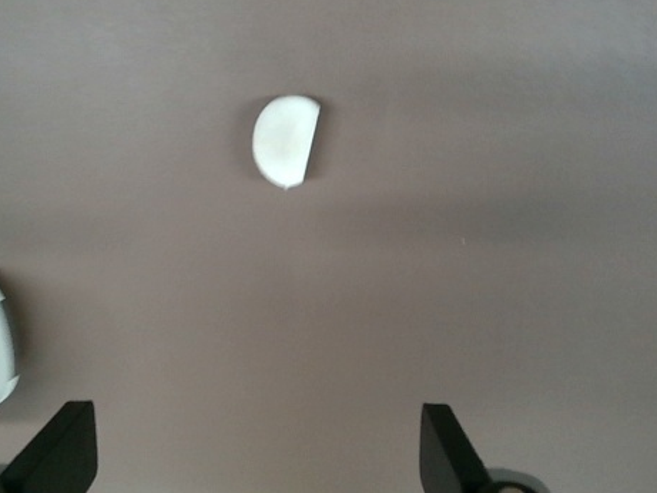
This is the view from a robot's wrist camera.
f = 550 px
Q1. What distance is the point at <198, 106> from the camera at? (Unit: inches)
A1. The depth is 15.7 in.

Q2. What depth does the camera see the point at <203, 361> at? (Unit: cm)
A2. Looks like 46.4 cm.

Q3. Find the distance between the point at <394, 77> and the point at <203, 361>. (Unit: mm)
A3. Best guess: 275 mm.

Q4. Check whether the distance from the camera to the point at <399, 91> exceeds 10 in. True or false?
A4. true

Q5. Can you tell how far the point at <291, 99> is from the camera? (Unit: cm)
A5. That's 37.3 cm.

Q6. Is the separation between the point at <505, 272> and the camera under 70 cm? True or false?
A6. true

